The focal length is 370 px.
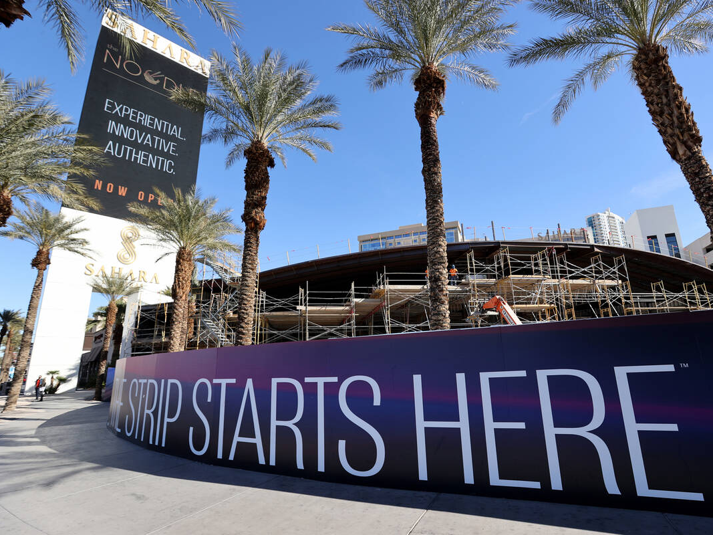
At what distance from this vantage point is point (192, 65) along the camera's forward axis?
5245cm

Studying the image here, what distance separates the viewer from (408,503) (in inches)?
162

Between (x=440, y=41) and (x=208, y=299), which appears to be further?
(x=208, y=299)

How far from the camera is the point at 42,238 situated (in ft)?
77.1

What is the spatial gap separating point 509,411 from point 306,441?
288cm

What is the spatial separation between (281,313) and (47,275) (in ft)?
91.2

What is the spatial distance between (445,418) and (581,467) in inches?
57.3

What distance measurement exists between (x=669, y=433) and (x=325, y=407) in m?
3.91

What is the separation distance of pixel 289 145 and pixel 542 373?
51.1 ft

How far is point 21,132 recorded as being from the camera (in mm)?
13205

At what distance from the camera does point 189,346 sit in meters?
28.0

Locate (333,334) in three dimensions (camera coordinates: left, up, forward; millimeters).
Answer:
(1557, -4643, 25615)

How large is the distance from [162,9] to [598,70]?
572 inches

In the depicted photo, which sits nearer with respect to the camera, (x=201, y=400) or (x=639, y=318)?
(x=639, y=318)

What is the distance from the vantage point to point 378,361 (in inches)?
198

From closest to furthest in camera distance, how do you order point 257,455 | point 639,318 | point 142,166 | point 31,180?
point 639,318 < point 257,455 < point 31,180 < point 142,166

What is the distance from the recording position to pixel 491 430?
13.6 feet

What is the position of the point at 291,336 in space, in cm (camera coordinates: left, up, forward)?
(457, -491, 2673)

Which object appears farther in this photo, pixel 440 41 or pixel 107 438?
pixel 440 41

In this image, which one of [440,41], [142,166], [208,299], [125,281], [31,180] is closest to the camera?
[440,41]

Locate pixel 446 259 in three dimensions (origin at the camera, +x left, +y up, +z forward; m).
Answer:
(-2.69, 0.24, 10.94)

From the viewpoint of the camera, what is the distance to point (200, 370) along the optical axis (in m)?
7.00

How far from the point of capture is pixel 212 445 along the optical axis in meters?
6.48
